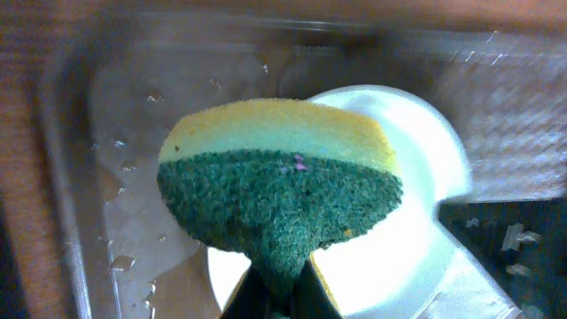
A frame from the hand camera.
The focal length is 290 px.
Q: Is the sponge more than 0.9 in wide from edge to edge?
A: yes
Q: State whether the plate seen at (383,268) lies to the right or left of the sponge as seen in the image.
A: right
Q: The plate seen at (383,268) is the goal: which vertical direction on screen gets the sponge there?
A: down
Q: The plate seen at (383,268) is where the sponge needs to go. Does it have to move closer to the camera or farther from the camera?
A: farther
